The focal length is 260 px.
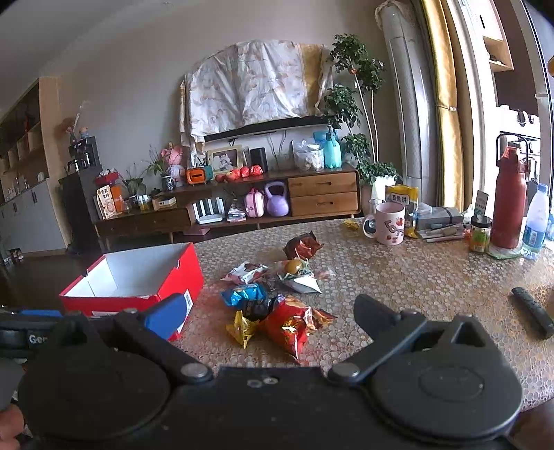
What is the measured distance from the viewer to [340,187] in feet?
5.95

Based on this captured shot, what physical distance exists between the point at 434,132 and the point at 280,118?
116.8cm

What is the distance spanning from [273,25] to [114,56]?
167.8 centimetres

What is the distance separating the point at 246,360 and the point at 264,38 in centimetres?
224.9

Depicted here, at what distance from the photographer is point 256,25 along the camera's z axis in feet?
5.37

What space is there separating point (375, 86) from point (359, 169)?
650mm

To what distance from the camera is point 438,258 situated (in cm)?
53.3

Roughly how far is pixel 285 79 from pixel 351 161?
83.2 cm

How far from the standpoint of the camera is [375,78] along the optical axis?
4.901ft

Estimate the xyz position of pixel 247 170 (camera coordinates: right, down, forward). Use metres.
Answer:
(-0.197, -0.526, 2.024)

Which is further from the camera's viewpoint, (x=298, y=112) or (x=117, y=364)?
(x=298, y=112)

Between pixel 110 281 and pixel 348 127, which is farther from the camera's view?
pixel 348 127

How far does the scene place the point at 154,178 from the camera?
2.32 m

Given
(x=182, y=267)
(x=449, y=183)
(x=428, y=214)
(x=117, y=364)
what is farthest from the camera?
(x=449, y=183)

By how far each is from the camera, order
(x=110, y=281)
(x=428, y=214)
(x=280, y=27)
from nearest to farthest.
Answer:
1. (x=110, y=281)
2. (x=428, y=214)
3. (x=280, y=27)

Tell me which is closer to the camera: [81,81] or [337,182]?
[337,182]

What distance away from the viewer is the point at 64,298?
1.308 ft

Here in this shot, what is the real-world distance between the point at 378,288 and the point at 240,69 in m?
1.95

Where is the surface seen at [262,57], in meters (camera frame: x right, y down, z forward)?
(-0.067, -1.384, 1.662)

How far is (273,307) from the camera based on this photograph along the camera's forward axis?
0.44 meters

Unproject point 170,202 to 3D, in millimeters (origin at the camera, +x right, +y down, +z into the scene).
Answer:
(-874, -287, 2110)

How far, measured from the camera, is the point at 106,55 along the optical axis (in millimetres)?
1823

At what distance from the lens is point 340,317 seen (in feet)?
1.41
